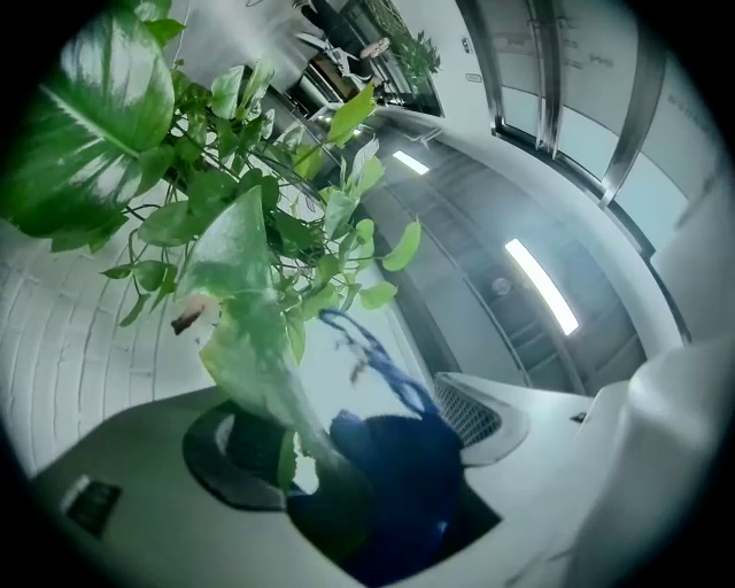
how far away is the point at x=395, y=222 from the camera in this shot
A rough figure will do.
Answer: Depth: 2.8 m.
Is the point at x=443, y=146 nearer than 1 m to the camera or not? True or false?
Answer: false
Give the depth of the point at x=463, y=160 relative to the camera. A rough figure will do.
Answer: I'd estimate 2.8 m.
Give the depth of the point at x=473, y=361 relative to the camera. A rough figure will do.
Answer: Close to 1.7 m.
